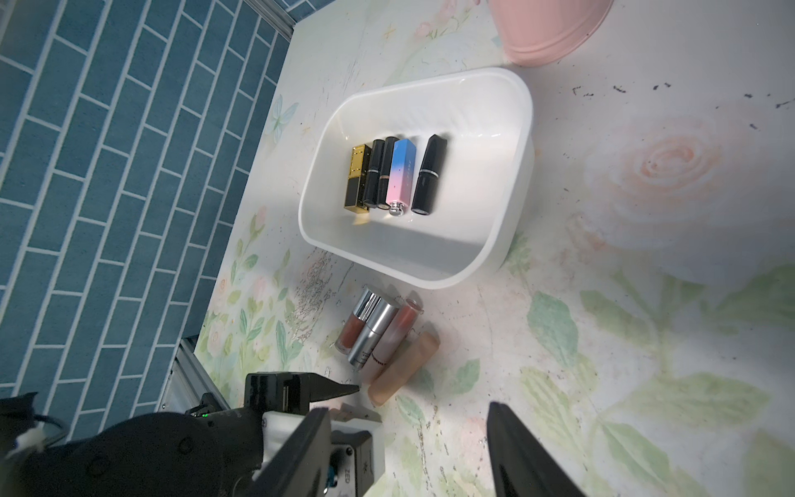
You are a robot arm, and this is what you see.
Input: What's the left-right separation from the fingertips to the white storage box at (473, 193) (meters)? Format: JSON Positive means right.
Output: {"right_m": 0.069}
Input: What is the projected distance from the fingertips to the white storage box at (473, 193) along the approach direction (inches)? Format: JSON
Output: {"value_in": 8.3}
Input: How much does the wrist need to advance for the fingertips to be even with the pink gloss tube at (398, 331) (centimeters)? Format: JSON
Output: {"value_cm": 15.4}
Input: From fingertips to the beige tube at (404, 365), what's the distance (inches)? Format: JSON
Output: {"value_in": 6.8}
